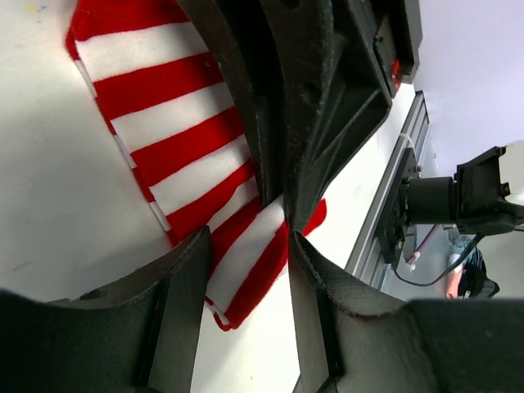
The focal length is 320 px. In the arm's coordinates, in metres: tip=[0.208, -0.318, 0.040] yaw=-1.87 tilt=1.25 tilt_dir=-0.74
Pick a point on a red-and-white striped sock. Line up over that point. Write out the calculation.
Red-and-white striped sock: at (150, 70)
Where the gripper would land: (246, 236)
Gap right in the picture ≈ -0.043 m
Gap up in the picture ≈ 0.072 m
Picture right, in the arm's axes = (cos(yaw), sin(yaw)) = (cos(-1.87), sin(-1.87)) = (-0.295, -0.956)
Picture up, in the arm's axes = (-sin(yaw), cos(yaw)) = (0.956, -0.295)
Move = gap right × picture right + gap up × picture up = -0.043 × (-0.295, -0.956) + 0.072 × (0.956, -0.295) = (0.082, 0.020) m
Goal = tip + move = (0.208, -0.318) + (0.082, 0.020) = (0.290, -0.298) m
Distance to move = √(0.082² + 0.020²) = 0.084 m
Lined up already (within 0.02 m)? 0.084 ≥ 0.02, so no
